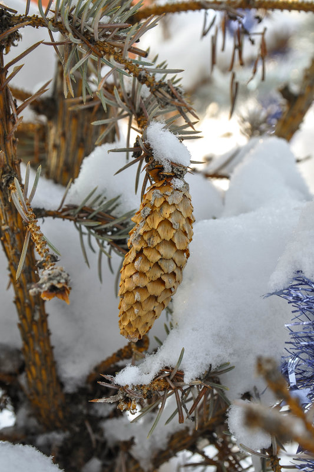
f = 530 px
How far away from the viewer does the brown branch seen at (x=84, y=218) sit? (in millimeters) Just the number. 323
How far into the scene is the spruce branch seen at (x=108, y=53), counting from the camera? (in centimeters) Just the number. 26.0
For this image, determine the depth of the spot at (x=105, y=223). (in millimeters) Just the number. 329
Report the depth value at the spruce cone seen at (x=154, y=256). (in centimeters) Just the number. 25.7
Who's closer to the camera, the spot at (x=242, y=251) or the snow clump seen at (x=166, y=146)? snow clump seen at (x=166, y=146)
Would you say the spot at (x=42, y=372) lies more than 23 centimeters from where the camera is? Yes
